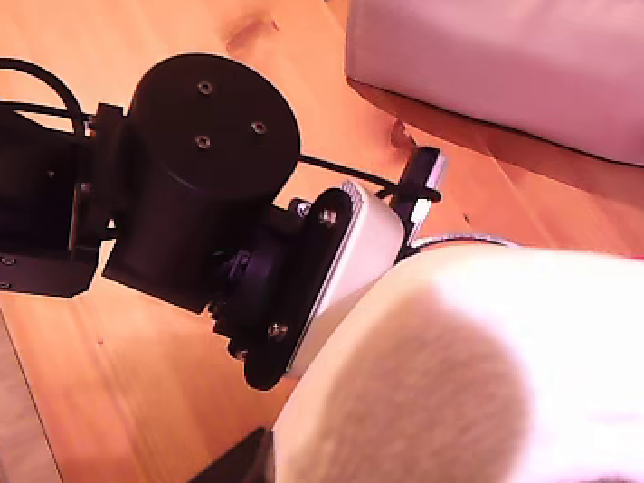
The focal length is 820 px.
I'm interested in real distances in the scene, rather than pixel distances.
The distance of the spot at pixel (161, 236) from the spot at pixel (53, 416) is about 10.8 in.
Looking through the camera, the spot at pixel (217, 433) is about 20.9 in away.
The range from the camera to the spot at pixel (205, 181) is 11.5 in.
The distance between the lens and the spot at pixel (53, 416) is 21.3 in.
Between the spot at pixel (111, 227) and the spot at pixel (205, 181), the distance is 2.4 in.
